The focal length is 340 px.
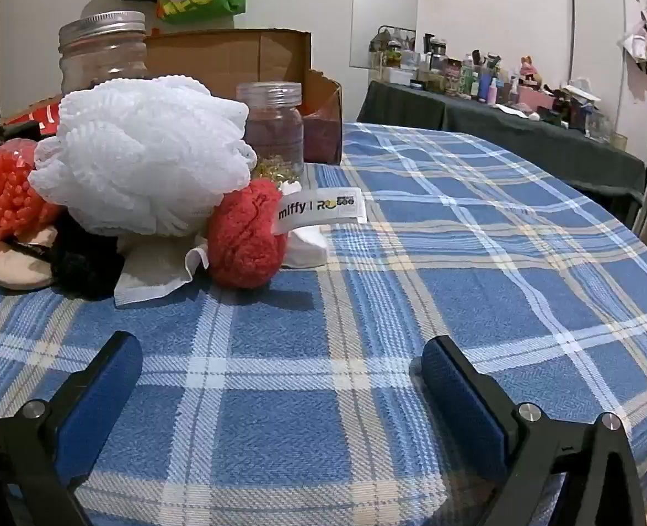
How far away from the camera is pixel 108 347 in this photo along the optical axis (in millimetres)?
84

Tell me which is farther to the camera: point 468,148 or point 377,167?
point 468,148

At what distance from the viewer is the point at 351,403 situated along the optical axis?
0.10 metres

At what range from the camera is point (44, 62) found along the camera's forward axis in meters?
0.96

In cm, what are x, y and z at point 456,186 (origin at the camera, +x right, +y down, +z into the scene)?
(12.3, -6.7, 28.9)

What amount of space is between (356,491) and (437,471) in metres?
0.02

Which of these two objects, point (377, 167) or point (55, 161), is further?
point (377, 167)

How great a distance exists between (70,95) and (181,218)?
0.241 feet

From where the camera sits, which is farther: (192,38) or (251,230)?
(192,38)

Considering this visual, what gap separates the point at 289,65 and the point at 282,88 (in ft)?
1.15

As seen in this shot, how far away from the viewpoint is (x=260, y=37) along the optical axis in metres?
0.43

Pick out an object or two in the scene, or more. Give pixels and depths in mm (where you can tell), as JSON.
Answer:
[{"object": "frothy white mesh puff", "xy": [145, 154]}, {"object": "red fuzzy ball", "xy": [247, 242], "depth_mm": 123}, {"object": "glass jar", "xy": [104, 49]}, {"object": "coral nubbly sponge", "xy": [2, 192], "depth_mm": 109}, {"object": "blue plaid cloth", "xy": [449, 231], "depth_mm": 208}]

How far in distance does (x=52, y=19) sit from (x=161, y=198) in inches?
68.12

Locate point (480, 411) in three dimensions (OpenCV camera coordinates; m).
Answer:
(0.041, 0.038, 0.075)

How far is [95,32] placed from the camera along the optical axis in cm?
12.0

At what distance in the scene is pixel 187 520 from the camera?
0.201ft

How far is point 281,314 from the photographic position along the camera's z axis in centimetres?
13.2

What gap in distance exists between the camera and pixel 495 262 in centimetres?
18.2
